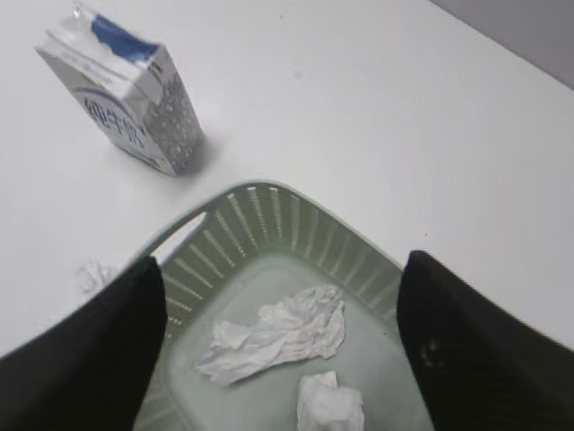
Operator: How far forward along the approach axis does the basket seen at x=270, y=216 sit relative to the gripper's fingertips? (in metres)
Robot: 0.131 meters
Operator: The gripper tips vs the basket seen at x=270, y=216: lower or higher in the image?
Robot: lower
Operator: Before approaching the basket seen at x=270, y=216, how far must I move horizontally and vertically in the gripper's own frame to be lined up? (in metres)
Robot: 0.006 meters to the left, 0.043 meters down
